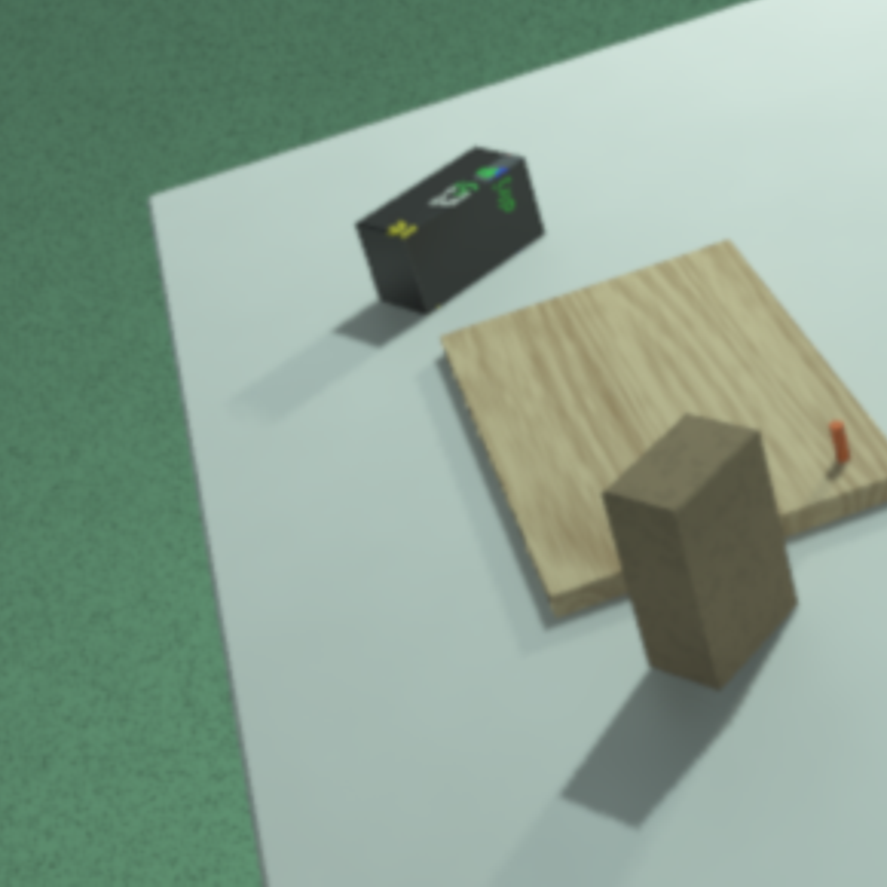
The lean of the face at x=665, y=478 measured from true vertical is 90 degrees.
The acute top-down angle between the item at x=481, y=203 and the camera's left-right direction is 43 degrees.
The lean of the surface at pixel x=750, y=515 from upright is 0 degrees.
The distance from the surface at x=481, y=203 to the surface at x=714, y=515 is 0.274 m.
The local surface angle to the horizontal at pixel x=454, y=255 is 90 degrees.
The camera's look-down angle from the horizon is 32 degrees.
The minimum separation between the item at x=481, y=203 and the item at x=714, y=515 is 0.222 m.
